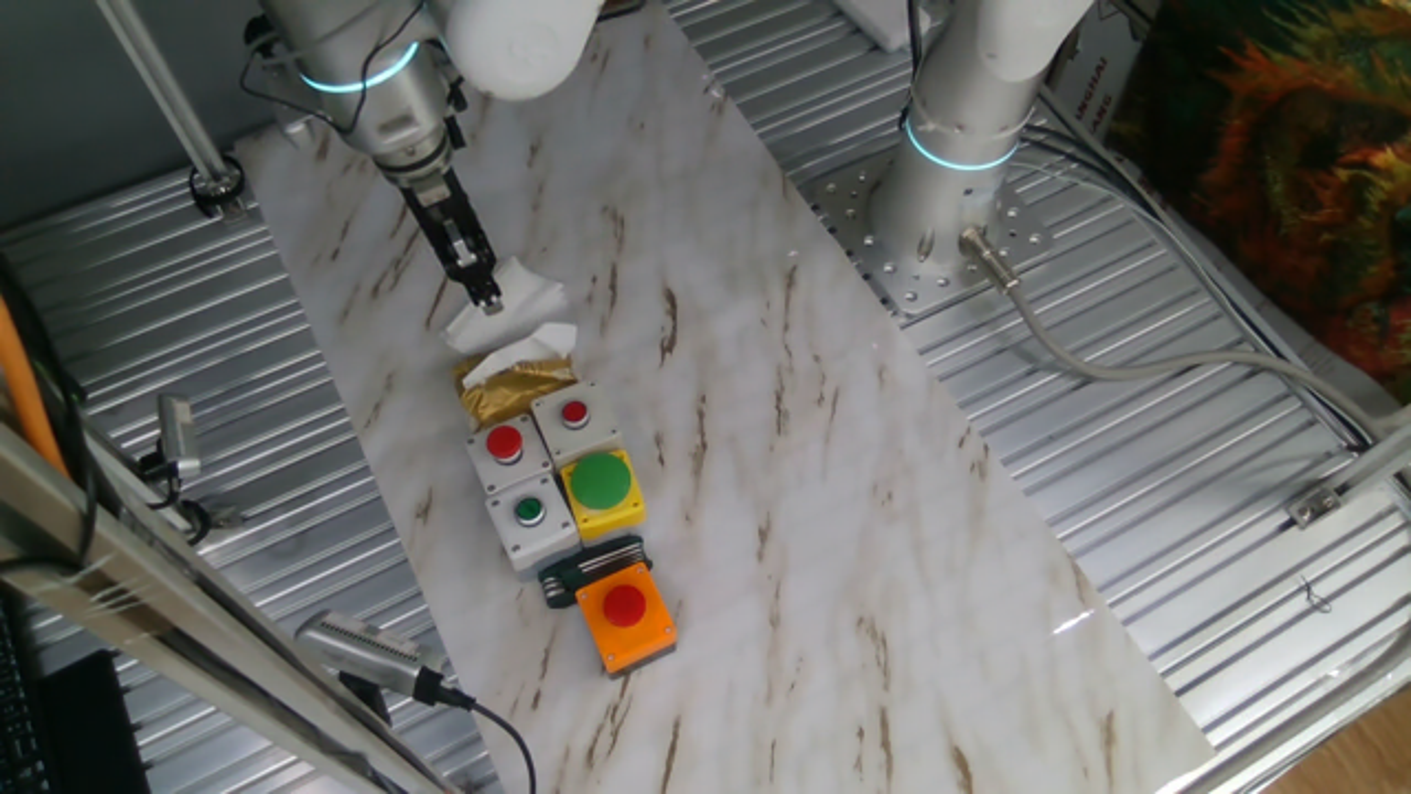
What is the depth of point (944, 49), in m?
0.995
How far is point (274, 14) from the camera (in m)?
0.737
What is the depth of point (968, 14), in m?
0.931
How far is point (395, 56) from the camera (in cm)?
79.0
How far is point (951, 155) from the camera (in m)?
1.078
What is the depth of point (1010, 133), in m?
1.063
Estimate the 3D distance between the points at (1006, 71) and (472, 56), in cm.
53.2
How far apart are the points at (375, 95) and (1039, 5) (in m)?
0.574
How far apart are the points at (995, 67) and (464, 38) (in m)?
0.525
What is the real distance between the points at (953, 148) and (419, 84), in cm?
55.0
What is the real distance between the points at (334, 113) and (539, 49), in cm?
21.9
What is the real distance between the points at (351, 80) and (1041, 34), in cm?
60.7
